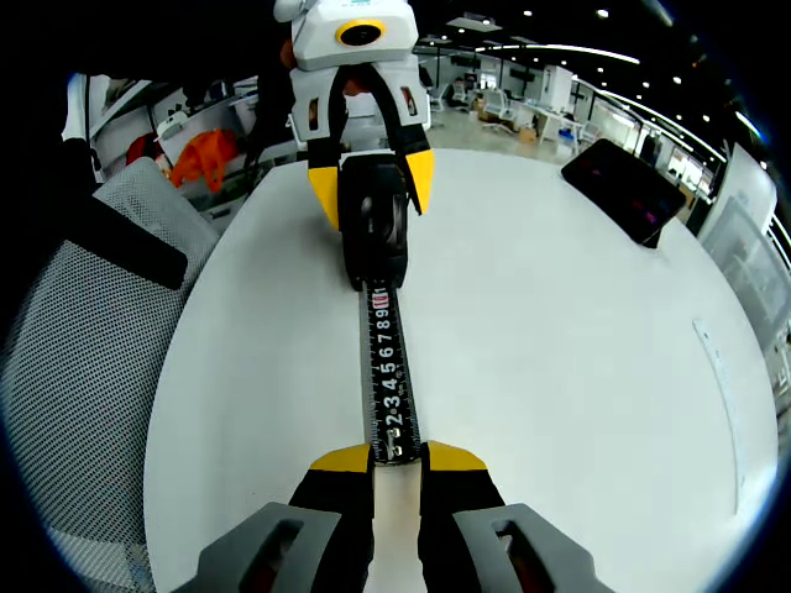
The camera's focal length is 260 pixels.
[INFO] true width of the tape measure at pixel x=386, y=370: 2.4 centimeters
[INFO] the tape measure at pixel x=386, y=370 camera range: 14.2 centimeters
